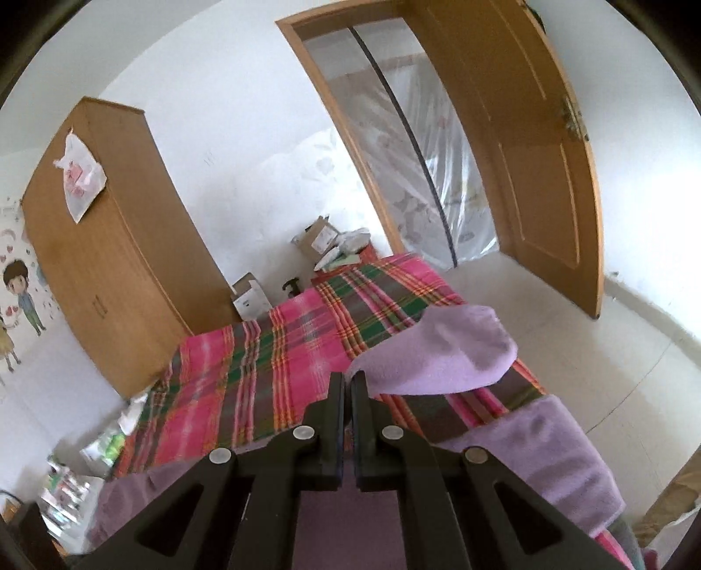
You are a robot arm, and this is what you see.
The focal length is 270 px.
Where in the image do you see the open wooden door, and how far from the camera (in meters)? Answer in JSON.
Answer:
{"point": [525, 145], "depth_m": 0.9}
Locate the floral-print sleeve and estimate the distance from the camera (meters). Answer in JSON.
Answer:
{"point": null, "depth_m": null}
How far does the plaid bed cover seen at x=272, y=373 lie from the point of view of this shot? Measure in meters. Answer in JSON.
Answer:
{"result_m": 0.4}
